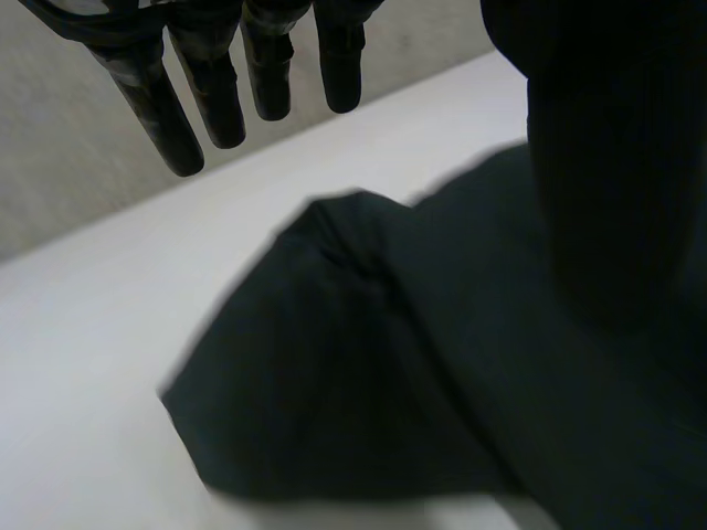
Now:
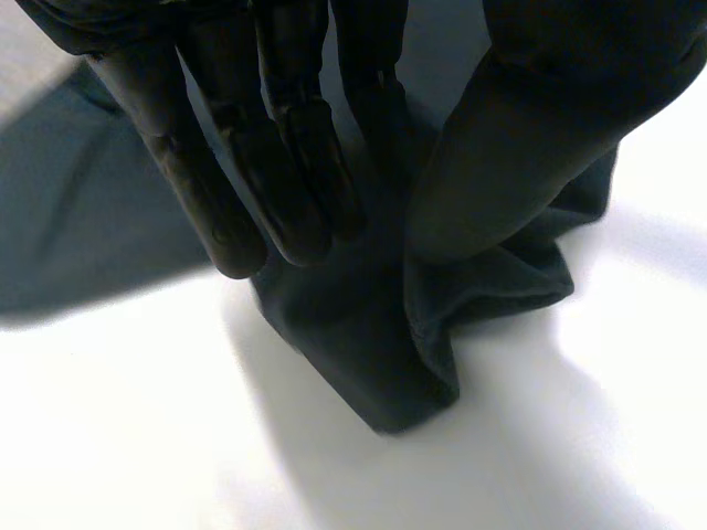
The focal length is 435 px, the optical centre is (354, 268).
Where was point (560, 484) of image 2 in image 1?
out of view
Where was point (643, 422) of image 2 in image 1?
out of view
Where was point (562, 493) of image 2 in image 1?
out of view
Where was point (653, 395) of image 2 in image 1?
out of view
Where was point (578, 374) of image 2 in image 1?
out of view
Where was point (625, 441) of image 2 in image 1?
out of view
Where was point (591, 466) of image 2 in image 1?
out of view
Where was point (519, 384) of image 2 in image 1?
out of view
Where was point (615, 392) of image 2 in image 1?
out of view
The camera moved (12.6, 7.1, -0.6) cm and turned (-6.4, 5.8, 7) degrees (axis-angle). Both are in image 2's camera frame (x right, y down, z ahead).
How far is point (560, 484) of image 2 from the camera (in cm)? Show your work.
In image 1: out of view, so can't triangulate
Estimated depth ≈ 33.7 cm
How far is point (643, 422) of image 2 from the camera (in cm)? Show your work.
In image 1: out of view, so can't triangulate
Estimated depth ≈ 34.7 cm
